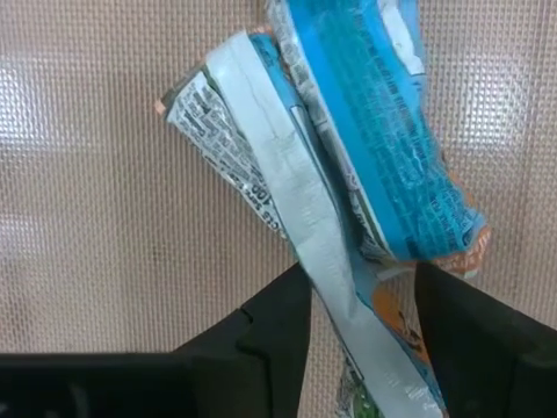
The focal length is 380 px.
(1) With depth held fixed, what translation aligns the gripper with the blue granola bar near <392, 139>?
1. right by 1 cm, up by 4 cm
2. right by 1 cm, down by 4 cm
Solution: 1
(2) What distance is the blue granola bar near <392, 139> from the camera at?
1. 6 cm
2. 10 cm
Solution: 2
